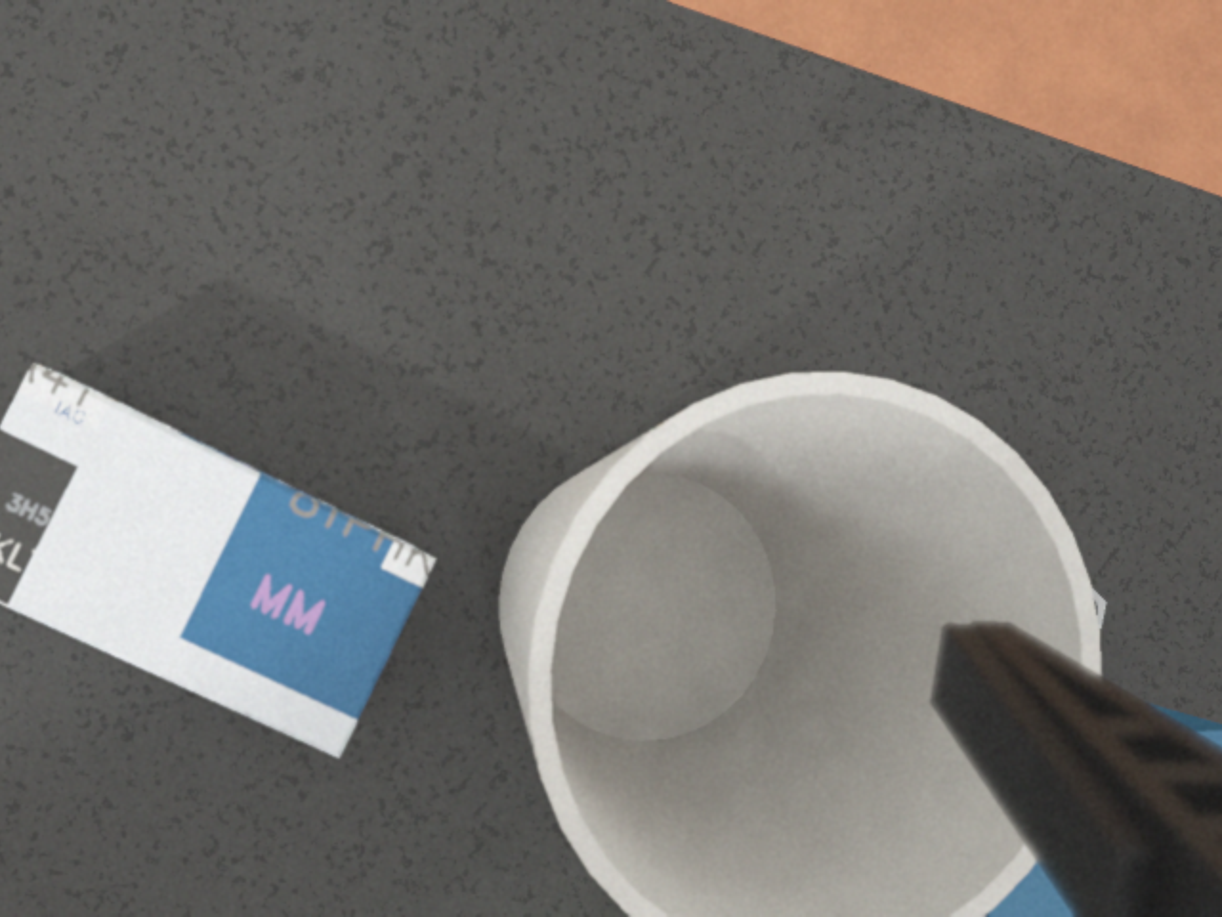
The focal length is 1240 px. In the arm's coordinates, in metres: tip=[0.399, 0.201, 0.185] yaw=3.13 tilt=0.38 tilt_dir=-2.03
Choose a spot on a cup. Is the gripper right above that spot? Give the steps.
Cup: at (783, 650)
Where the gripper would land: (343, 549)
Error right in the picture ≈ 0.089 m
Error up in the picture ≈ -0.023 m
Picture right, in the arm's axes = (cos(yaw), sin(yaw)) = (cos(3.13), sin(3.13)) = (-1.000, 0.012)
Picture up, in the arm's axes = (-sin(yaw), cos(yaw)) = (-0.012, -1.000)
Move = error right * picture right + error up * picture up = 0.089 * (-1.000, 0.012) + (-0.023) * (-0.012, -1.000) = (-0.089, 0.024) m
Target = tip + move = (0.399, 0.201) + (-0.089, 0.024) = (0.310, 0.225) m
Distance to move = sqrt((-0.089)^2 + 0.024^2) = 0.092 m
Lined up (within 0.02 m)? 0.092 >= 0.02, so no
